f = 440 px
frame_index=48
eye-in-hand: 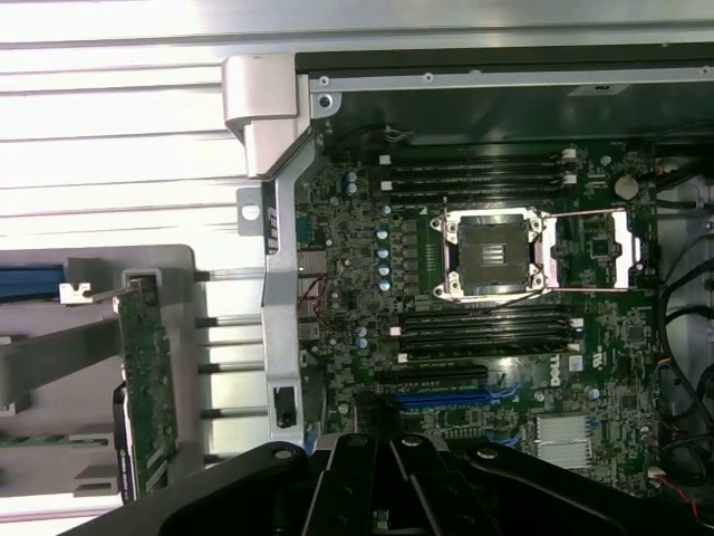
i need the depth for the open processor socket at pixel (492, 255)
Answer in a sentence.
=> The distance between the lens and the open processor socket at pixel (492, 255) is 14.2 inches.
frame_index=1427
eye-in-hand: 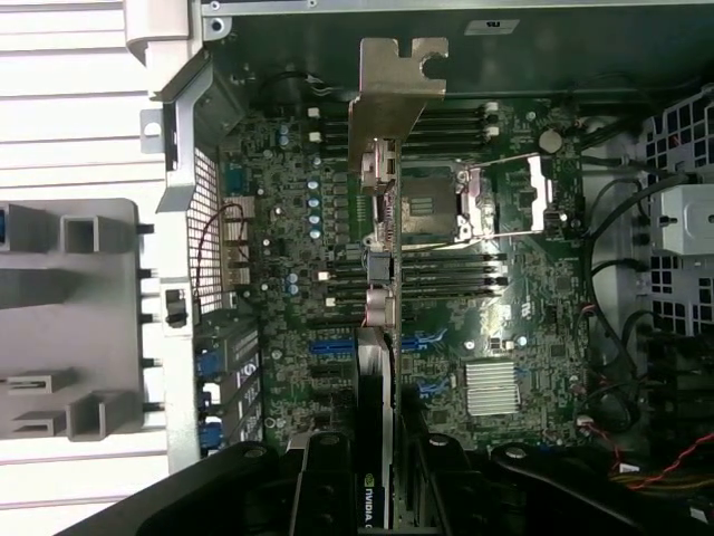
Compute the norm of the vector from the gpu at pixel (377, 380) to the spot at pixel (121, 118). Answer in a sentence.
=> distance from the gpu at pixel (377, 380) to the spot at pixel (121, 118) is roughly 14.6 inches
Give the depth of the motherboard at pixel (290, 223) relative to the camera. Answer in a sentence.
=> The camera is separated from the motherboard at pixel (290, 223) by 14.7 inches.
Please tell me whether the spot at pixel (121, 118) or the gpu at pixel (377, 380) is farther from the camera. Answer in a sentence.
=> Between the spot at pixel (121, 118) and the gpu at pixel (377, 380), the one lying at greater depth is the spot at pixel (121, 118).
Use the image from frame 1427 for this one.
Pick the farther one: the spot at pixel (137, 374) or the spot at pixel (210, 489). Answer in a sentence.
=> Of the spot at pixel (137, 374) and the spot at pixel (210, 489), the one sitting further away is the spot at pixel (137, 374).
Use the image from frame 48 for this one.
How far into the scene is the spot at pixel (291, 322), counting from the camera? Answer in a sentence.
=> The camera's distance to the spot at pixel (291, 322) comes out to 8.2 inches.
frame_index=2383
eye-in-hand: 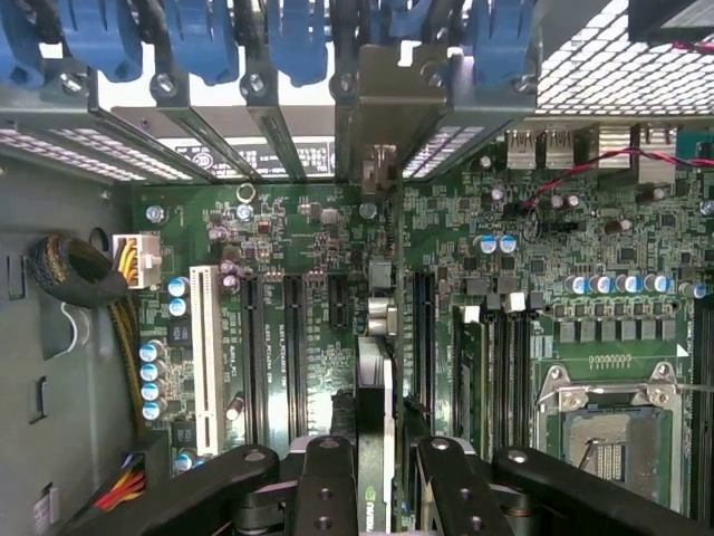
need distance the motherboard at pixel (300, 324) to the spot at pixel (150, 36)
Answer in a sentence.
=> The real-world distance between the motherboard at pixel (300, 324) and the spot at pixel (150, 36) is approximately 5.6 inches.
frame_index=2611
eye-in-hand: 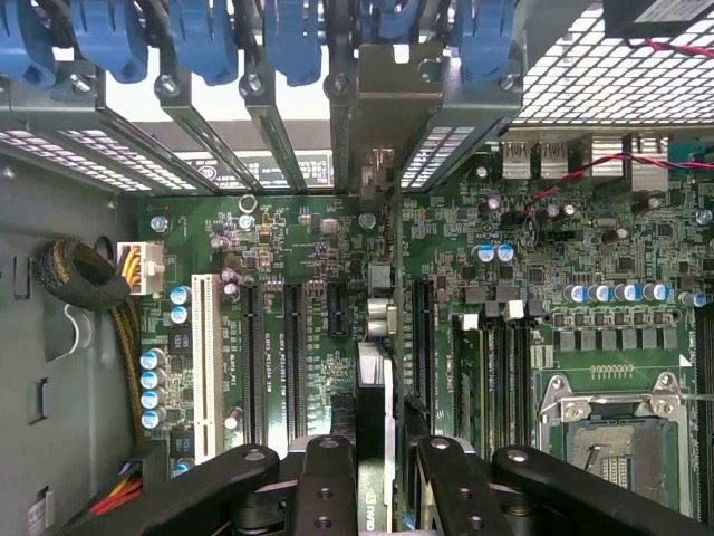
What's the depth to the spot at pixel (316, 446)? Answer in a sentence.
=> The image puts the spot at pixel (316, 446) at a depth of 4.0 inches.
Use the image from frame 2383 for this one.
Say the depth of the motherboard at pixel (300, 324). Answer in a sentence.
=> From where the picture was taken, the motherboard at pixel (300, 324) is about 8.3 inches away.
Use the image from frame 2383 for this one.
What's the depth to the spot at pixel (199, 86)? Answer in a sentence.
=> The spot at pixel (199, 86) appears at a camera distance of 3.9 inches.
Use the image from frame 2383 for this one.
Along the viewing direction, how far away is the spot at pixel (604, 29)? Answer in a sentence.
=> The distance between the lens and the spot at pixel (604, 29) is 4.2 inches.
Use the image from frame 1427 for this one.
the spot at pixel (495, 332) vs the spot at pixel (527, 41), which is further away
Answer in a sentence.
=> Seen from the camera, of the spot at pixel (495, 332) and the spot at pixel (527, 41) the further one is the spot at pixel (495, 332).
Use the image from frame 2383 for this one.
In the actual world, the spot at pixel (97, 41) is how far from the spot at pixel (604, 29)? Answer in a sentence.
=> Taking depth into account, the spot at pixel (97, 41) and the spot at pixel (604, 29) are 4.5 inches apart.
